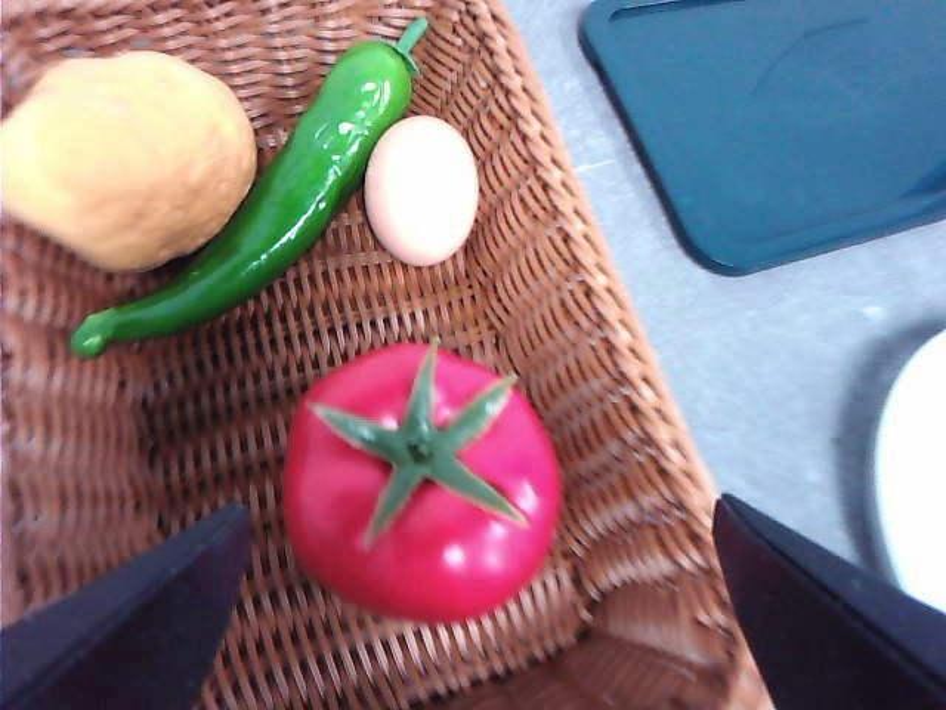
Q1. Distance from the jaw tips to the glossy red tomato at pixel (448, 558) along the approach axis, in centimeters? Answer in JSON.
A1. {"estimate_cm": 3.7}

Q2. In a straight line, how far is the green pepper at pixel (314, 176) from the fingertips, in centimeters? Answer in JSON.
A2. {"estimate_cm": 17.4}

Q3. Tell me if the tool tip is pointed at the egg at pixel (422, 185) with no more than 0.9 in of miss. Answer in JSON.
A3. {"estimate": false}

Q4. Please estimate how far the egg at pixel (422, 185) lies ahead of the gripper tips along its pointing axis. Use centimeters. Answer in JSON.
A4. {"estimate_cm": 14.6}

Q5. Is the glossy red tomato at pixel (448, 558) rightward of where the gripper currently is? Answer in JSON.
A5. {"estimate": false}

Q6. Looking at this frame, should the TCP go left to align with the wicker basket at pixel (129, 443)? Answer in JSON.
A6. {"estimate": true}

